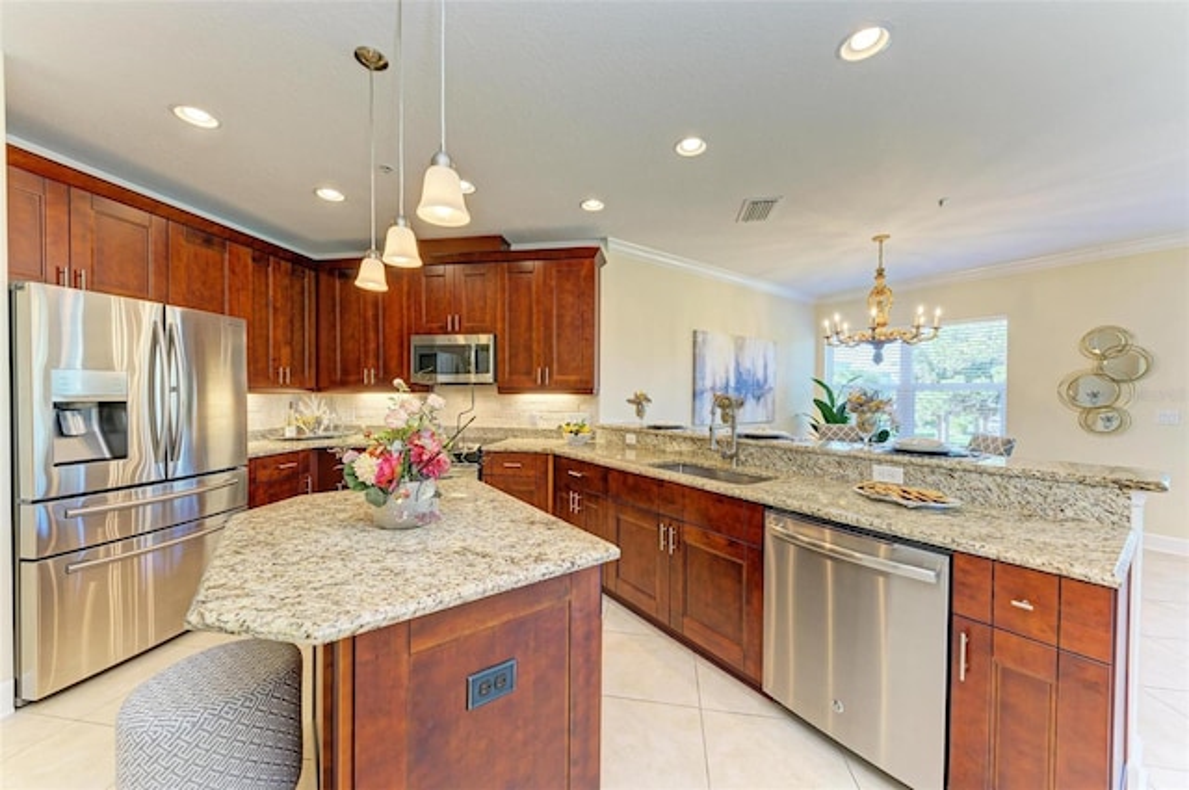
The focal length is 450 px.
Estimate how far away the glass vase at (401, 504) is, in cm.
139.5
